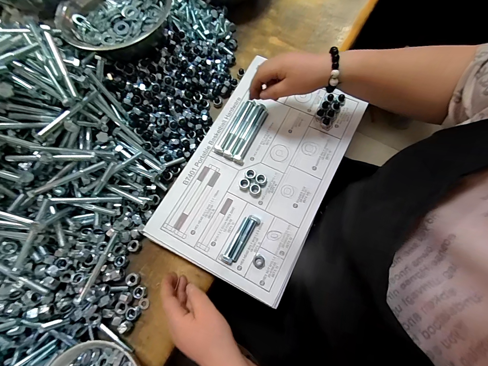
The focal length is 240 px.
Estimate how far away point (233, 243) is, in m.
0.35
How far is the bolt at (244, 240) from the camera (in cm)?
35.5
